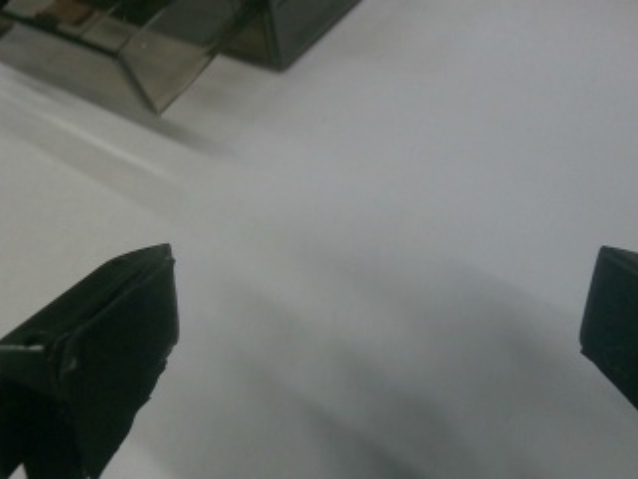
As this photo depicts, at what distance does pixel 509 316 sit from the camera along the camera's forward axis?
0.15 m

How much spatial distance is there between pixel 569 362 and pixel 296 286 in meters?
0.10

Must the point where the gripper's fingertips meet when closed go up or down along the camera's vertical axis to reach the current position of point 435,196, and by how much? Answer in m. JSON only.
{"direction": "up", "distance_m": 0.025}

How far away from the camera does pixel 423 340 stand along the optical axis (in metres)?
0.15

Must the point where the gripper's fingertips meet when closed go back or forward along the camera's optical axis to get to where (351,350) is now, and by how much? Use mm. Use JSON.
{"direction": "forward", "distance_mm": 36}

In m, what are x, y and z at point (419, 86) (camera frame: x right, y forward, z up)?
(0.053, 0.224, 0.080)

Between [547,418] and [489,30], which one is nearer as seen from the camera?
[547,418]

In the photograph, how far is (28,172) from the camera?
212mm

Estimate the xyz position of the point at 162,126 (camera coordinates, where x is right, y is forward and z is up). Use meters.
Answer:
(-0.079, 0.223, 0.057)

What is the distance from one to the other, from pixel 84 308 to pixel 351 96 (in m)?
0.19

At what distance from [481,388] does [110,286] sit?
11.6cm

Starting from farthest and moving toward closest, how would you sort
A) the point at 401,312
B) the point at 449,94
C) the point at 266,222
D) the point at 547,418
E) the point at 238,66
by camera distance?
the point at 238,66 → the point at 449,94 → the point at 266,222 → the point at 401,312 → the point at 547,418

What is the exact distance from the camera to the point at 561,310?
149 millimetres

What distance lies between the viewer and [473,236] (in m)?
0.17

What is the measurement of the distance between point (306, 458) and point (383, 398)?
30mm

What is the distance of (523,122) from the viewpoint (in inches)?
8.01

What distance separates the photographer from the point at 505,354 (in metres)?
0.14

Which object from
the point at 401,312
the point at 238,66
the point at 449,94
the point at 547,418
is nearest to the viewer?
the point at 547,418

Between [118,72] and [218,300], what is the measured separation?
9.6cm

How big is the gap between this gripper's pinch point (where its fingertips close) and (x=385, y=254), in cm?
5.8

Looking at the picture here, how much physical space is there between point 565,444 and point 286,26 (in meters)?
0.22

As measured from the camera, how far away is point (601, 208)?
172 mm

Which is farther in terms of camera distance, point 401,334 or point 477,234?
point 477,234

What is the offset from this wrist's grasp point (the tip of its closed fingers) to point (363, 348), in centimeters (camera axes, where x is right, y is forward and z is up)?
(0.3, 3.7, -3.1)

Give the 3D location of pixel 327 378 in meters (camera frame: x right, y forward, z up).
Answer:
(0.003, 0.144, -0.046)

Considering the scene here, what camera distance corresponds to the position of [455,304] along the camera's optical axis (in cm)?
15.4

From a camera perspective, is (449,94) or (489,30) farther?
(489,30)
